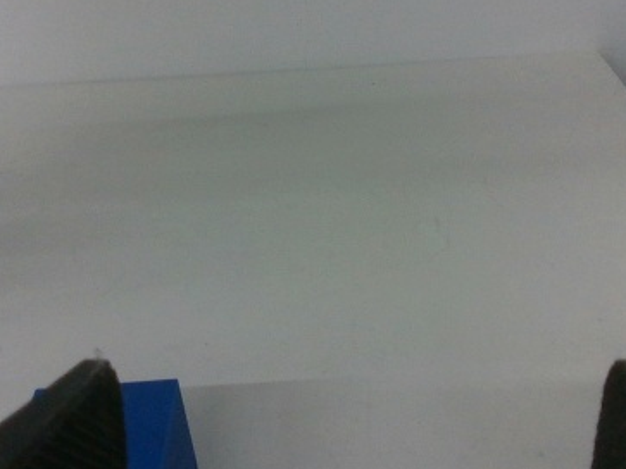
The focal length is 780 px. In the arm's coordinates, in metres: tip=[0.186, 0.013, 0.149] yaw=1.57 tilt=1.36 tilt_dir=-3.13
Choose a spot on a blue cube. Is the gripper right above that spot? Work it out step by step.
Blue cube: at (154, 445)
Where the gripper would land: below the image
Error right in the image ≈ -0.064 m
Error up in the image ≈ 0.089 m
Image right, in the arm's axes = (cos(yaw), sin(yaw)) = (cos(1.57), sin(1.57)) = (0.001, 1.000)
Image up, in the arm's axes = (-sin(yaw), cos(yaw)) = (-1.000, 0.001)
Move = error right · image right + error up · image up = -0.064 · (0.001, 1.000) + 0.089 · (-1.000, 0.001) = (-0.089, -0.064) m
Goal = tip + move = (0.186, 0.013) + (-0.089, -0.064) = (0.097, -0.051) m
Length of the move = √((-0.089)² + (-0.064)²) = 0.110 m
Lined up (within 0.02 m)? 0.110 ≥ 0.02, so no
